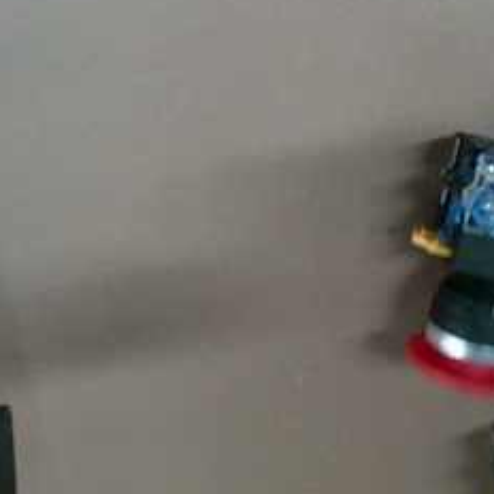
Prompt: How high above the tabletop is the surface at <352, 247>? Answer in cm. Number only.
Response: 0.0

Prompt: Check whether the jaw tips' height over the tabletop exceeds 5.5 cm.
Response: Yes

